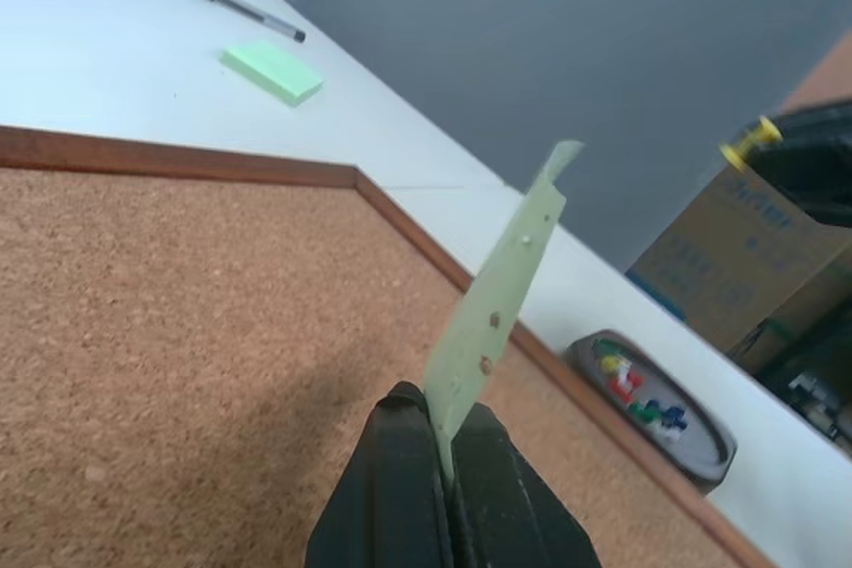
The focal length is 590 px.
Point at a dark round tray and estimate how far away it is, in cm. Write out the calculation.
Pixel: (704, 458)
Edges: (584, 338), (726, 471)
Apparent span = sqrt((726 - 584)**2 + (471 - 338)**2) = 195 px
Physical span ~ 8.9 cm
Distance = focal length * physical span / apparent span = 590 * 8.9 / 195 = 26.9 cm
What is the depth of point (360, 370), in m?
0.17
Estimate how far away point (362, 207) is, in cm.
27.0
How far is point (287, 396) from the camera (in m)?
0.15
